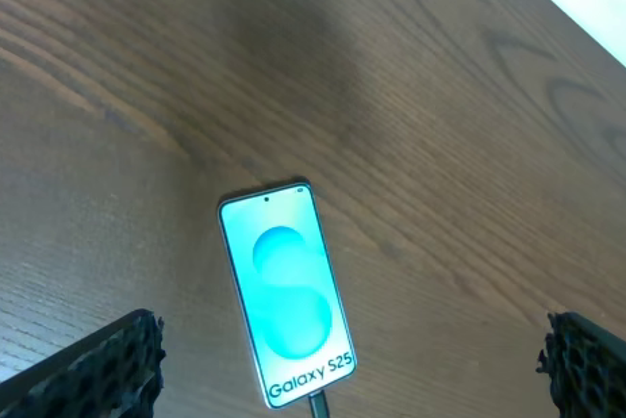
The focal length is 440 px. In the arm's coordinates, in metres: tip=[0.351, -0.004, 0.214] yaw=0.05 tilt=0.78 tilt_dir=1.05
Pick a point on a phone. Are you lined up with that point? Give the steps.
Phone: pixel (304, 359)
Spot straight below the gripper: (190, 285)
Error right in the picture: about 0.078 m
Error up in the picture: about -0.052 m
Picture right, in the arm's axes = (cos(yaw), sin(yaw)) = (cos(0.05), sin(0.05)) = (0.999, 0.050)
Picture up, in the arm's axes = (-sin(yaw), cos(yaw)) = (-0.050, 0.999)
Move = error right * picture right + error up * picture up = 0.078 * (0.999, 0.050) + (-0.052) * (-0.050, 0.999) = (0.081, -0.048) m
Goal = tip + move = (0.351, -0.004) + (0.081, -0.048) = (0.432, -0.052) m
Length of the move = sqrt(0.081^2 + (-0.048)^2) = 0.094 m
Lined up (within 0.02 m)? 0.094 >= 0.02, so no
